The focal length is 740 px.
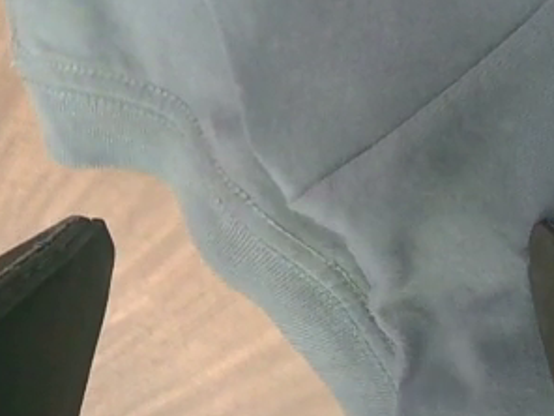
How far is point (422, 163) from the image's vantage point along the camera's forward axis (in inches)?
5.81

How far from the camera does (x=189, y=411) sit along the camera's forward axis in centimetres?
26.5

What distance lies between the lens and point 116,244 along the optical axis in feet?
0.814

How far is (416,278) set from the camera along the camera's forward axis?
0.528 ft

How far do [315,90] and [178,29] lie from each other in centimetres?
4.2

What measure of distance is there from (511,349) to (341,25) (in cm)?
7.7

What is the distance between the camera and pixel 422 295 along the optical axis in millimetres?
162

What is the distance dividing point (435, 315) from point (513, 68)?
59 mm

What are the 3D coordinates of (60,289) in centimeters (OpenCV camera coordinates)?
(-3.6, 1.3, 12.7)

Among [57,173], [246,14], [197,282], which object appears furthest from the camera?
[57,173]

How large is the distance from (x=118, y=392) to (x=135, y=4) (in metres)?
0.162

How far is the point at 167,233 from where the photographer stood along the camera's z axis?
23.0 centimetres

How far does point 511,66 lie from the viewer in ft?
0.425

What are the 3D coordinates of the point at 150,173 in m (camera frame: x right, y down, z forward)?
(-0.035, -0.010, 0.209)

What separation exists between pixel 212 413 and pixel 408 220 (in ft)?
0.433

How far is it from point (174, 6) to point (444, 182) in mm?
78

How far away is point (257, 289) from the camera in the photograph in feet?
0.661

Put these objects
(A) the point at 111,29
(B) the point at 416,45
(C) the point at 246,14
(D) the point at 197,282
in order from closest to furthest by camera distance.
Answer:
(B) the point at 416,45 < (C) the point at 246,14 < (A) the point at 111,29 < (D) the point at 197,282

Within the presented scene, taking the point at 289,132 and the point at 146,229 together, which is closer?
the point at 289,132

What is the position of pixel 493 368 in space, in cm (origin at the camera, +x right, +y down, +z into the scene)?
(4.6, 3.4, 15.7)

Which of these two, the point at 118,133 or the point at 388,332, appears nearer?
the point at 388,332

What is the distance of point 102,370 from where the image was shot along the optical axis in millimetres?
290

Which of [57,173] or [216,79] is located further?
[57,173]
